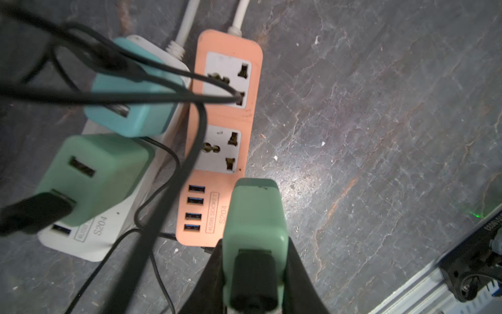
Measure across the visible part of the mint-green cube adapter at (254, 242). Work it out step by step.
Actual size ~ 2.6 cm
Opposite edges: (222, 242), (288, 243)
Size in pixels = sqrt((288 - 222)**2 + (243 - 242)**2) = 66 px
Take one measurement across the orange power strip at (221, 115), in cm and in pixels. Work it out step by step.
Actual size ~ 15.6 cm
Opposite edges: (204, 246), (232, 35)
Size in pixels = sqrt((232 - 204)**2 + (246 - 35)**2) = 213 px
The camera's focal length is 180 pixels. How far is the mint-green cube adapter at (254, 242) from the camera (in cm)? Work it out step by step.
Distance from the camera = focal length * actual size / size in pixels = 180 * 2.6 / 66 = 7.1 cm
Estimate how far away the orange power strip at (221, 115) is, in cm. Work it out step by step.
Distance from the camera = focal length * actual size / size in pixels = 180 * 15.6 / 213 = 13.2 cm
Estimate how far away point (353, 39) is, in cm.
17.5
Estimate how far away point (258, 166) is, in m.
0.17
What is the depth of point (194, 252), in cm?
17.7
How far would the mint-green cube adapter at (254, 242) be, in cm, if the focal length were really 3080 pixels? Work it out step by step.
Distance from the camera = focal length * actual size / size in pixels = 3080 * 2.6 / 66 = 121.3 cm
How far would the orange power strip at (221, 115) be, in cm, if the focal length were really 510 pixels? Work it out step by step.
Distance from the camera = focal length * actual size / size in pixels = 510 * 15.6 / 213 = 37.4 cm
